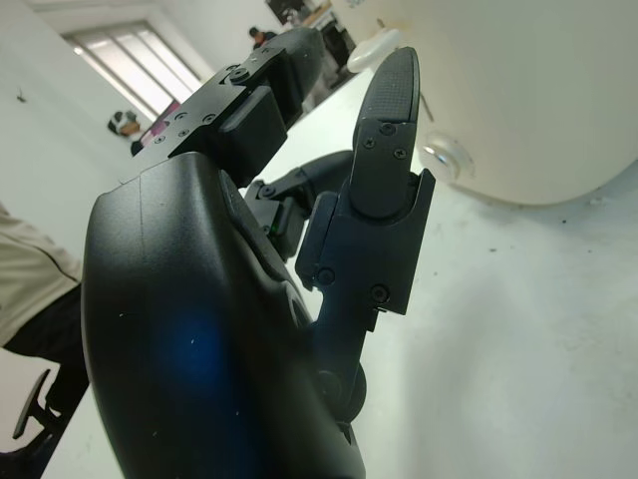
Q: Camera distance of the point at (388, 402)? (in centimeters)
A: 12.8
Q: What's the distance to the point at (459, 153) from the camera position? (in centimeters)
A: 13.7
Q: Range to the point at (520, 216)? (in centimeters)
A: 14.4
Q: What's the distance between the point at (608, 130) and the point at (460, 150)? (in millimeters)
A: 52
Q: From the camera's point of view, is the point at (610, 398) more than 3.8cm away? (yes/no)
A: yes
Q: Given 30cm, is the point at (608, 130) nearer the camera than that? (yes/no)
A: yes
